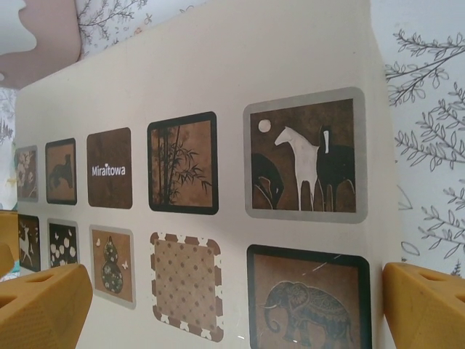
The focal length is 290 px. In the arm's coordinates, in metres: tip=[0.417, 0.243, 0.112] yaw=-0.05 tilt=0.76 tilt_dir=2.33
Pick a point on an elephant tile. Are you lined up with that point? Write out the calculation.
Elephant tile: pixel (309, 297)
Spot straight below the gripper: (251, 270)
Gap right in the picture ≈ 0.020 m
Gap up in the picture ≈ -0.005 m
Picture right, in the arm's axes = (cos(yaw), sin(yaw)) = (cos(-0.05), sin(-0.05)) = (0.999, -0.050)
Picture up, in the arm's axes = (-sin(yaw), cos(yaw)) = (0.050, 0.999)
Move = gap right · picture right + gap up · picture up = 0.020 · (0.999, -0.050) + (-0.005) · (0.050, 0.999) = (0.020, -0.006) m
New position = tip + move = (0.417, 0.243) + (0.020, -0.006) = (0.437, 0.237) m
Length of the move = √(0.020² + (-0.006)²) = 0.021 m
Lined up (within 0.02 m)? 0.021 ≥ 0.02, so no
